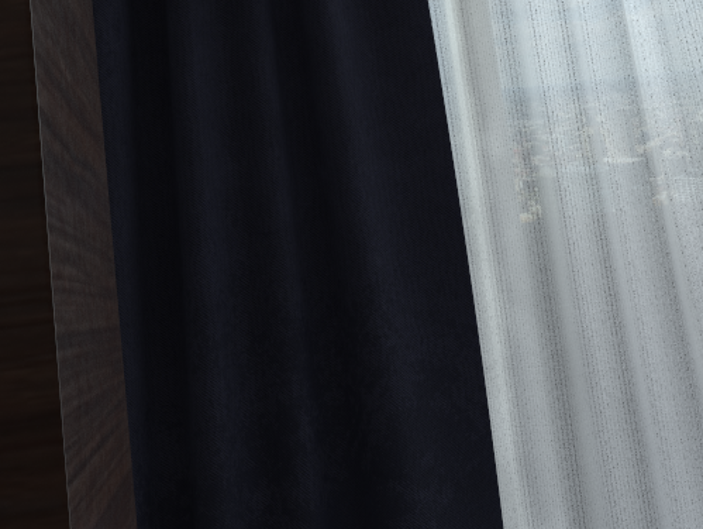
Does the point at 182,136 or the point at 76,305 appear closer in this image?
the point at 76,305

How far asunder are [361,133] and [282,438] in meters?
0.58

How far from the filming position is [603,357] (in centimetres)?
252

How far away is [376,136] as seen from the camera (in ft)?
7.93

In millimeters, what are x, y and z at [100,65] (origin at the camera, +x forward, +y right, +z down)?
(2303, -469, -368)

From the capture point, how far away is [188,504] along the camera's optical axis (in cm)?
238

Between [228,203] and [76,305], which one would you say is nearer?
[76,305]

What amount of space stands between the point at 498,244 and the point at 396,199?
0.25 meters

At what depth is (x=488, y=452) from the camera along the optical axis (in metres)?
2.43

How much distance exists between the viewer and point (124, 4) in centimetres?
236

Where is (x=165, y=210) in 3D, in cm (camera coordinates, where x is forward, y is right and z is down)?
(241, -36, -10)

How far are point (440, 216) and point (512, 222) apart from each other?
0.17 meters

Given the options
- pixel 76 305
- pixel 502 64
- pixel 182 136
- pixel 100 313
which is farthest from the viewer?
pixel 502 64

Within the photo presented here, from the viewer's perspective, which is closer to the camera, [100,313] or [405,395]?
[100,313]

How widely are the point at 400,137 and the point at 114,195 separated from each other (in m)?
0.56

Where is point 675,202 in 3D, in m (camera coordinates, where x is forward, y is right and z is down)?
(2.56, 0.66, -0.13)

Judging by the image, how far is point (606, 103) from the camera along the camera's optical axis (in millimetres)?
2547

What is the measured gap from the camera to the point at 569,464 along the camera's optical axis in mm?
2472

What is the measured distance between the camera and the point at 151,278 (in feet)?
7.88

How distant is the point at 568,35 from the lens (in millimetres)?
2507

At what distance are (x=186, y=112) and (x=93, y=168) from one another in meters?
1.29

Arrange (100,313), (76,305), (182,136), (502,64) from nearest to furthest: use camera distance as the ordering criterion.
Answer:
(76,305), (100,313), (182,136), (502,64)

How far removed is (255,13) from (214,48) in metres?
0.10
